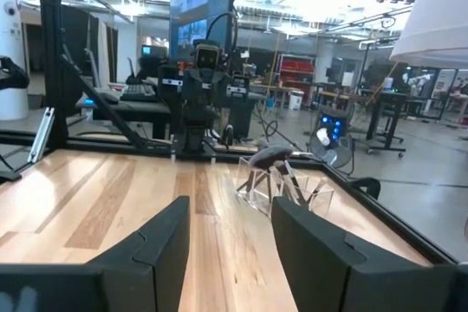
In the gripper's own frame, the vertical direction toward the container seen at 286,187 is down.
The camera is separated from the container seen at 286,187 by 18.8 inches.
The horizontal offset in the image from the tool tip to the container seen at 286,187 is 5.0 inches to the right.
